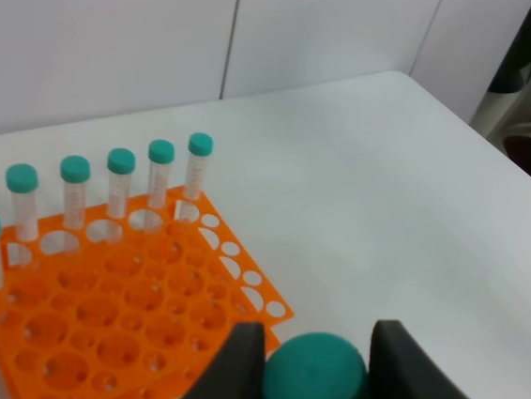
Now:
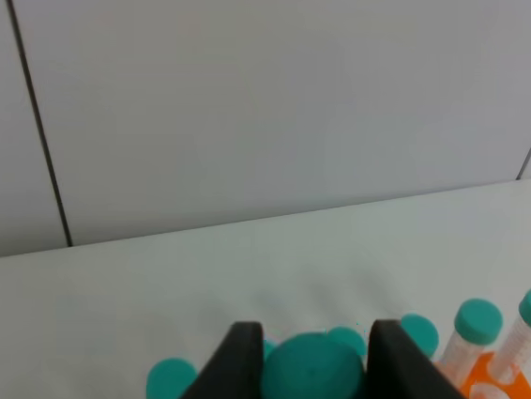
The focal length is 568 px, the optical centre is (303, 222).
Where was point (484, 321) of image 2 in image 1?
[162, 148]
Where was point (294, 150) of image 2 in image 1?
[47, 71]
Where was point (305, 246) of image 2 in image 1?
[66, 143]
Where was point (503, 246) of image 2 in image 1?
hidden
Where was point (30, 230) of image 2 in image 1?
out of view
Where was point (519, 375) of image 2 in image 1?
[201, 193]
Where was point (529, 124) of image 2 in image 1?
[220, 56]
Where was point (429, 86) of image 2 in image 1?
[139, 26]
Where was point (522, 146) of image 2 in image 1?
[219, 72]
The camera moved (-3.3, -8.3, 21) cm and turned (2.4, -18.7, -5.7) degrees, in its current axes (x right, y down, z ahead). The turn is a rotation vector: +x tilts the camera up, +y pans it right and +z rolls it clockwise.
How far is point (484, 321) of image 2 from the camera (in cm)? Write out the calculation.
In image 1: (162, 148)
Lens distortion: small
Corrected for the turn = (162, 148) rotated by (-2.4, 18.7, 5.7) degrees = (357, 170)
Parallax in y = 170 − 321 = -151 px
Pixels from centre = 170 − 222 = -52 px
Depth = (focal length × move down − pixels from centre × move ahead) ÷ parallax = (568 × (-8.3) − (-52) × 21) ÷ (-151) = (-4714.4 − (-1092)) ÷ (-151) = -3622.4 ÷ (-151) = 24.0 cm
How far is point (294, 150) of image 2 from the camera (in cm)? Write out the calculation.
In image 1: (47, 71)
Lens distortion: small
Corrected for the turn = (47, 71) rotated by (-2.4, 18.7, 5.7) degrees = (262, 94)
Parallax in y = 94 − 150 = -56 px
Pixels from centre = 94 − 222 = -128 px
Depth = (focal length × move down − pixels from centre × move ahead) ÷ parallax = (568 × (-8.3) − (-128) × 21) ÷ (-56) = (-4714.4 − (-2688)) ÷ (-56) = -2026.4 ÷ (-56) = 36.2 cm
